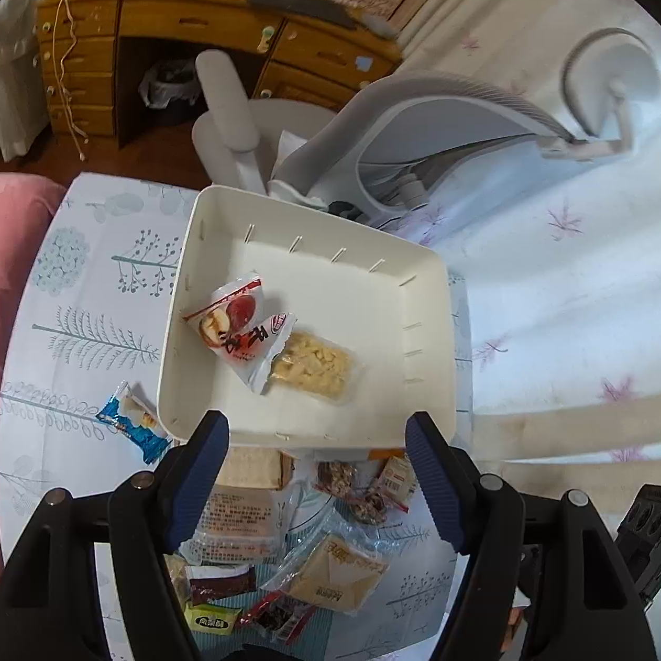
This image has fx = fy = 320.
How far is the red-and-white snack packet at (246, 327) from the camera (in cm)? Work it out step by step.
True size ≈ 9.3 cm
Edges: (215, 291), (273, 358)
Size in pixels = √((273 − 215)² + (358 − 291)²) = 89 px
Distance from the camera = focal length × true size ÷ size in pixels = 320 × 9.3 ÷ 89 = 33.4 cm
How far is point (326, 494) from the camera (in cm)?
36.2
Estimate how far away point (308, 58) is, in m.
0.682
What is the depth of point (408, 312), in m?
0.464
